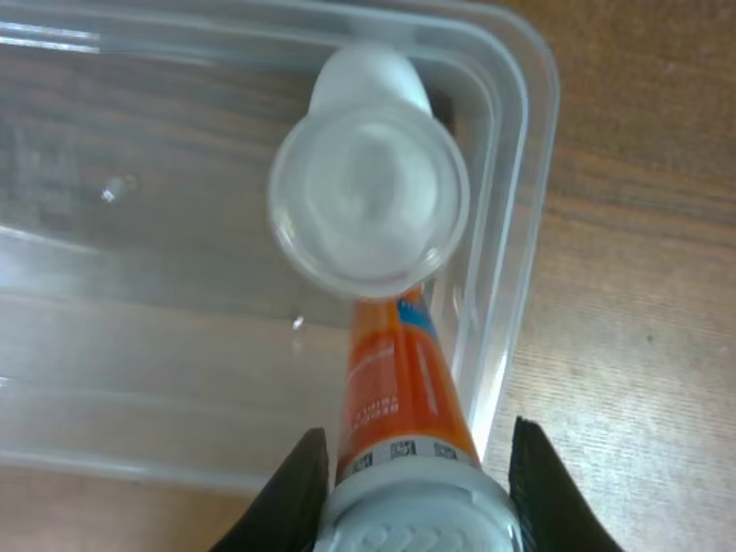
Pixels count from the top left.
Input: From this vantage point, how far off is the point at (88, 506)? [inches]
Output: 11.0 in
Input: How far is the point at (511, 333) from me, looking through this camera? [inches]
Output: 9.1 in
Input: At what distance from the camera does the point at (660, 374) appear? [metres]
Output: 0.230 m
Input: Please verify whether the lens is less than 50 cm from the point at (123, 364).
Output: yep
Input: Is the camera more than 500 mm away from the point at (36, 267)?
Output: nope
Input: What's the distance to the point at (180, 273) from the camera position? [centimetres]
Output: 23.5 cm
